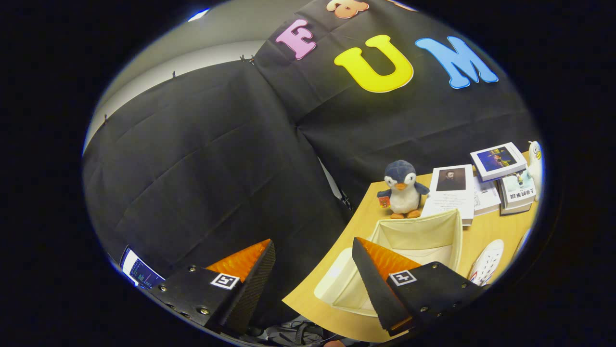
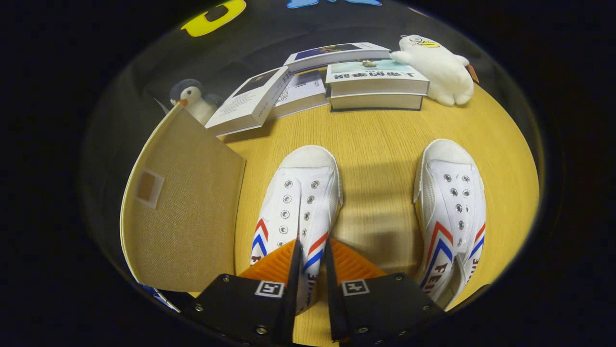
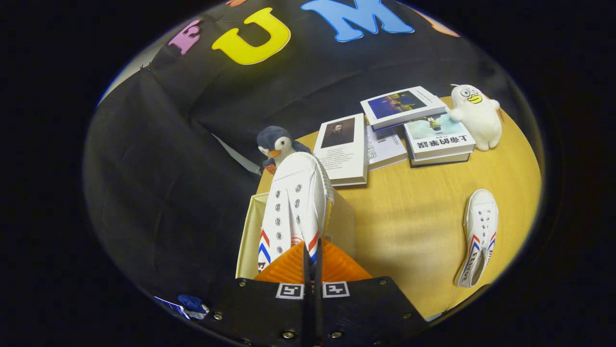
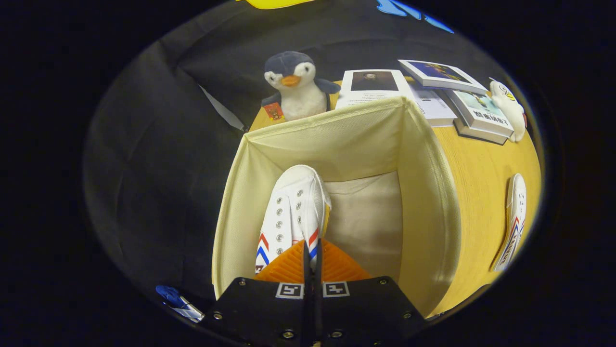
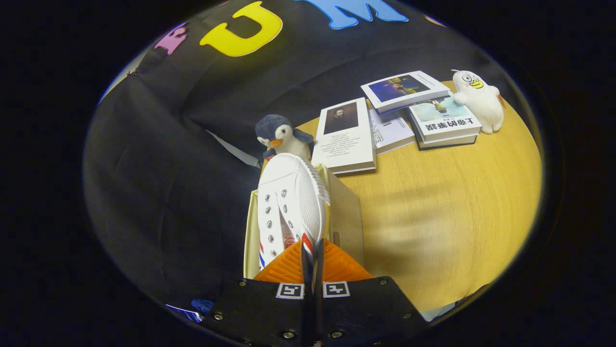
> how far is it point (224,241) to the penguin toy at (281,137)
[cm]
Around 74.6 cm, point to point.
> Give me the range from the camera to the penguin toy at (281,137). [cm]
The camera is 40.5 cm from the penguin toy at (281,137).
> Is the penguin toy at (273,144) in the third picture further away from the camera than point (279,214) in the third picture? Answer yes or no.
Yes.
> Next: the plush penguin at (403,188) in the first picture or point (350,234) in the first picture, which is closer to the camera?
It's the plush penguin at (403,188) in the first picture.
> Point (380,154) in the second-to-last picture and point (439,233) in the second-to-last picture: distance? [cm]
The distance is about 14.2 cm.
